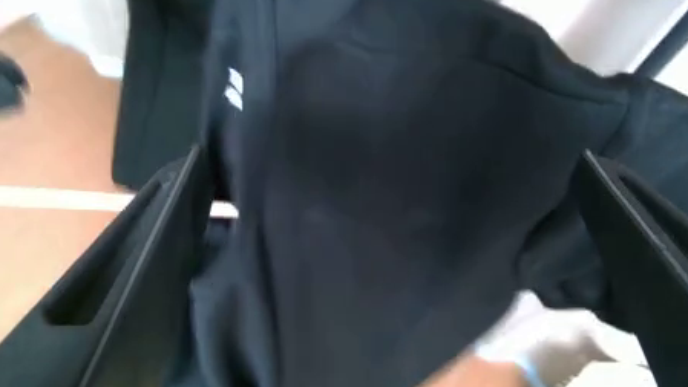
What's the range from the camera to the spot at pixel <153, 94>?
0.67 m.
What's farther from the viewpoint: the spot at pixel <8, 164> or the spot at pixel <573, 370>?
The spot at pixel <8, 164>.
distance from camera to the spot at pixel <19, 256>?
1.30 m.
Say the depth of the spot at pixel <463, 370>.
1.31 m.
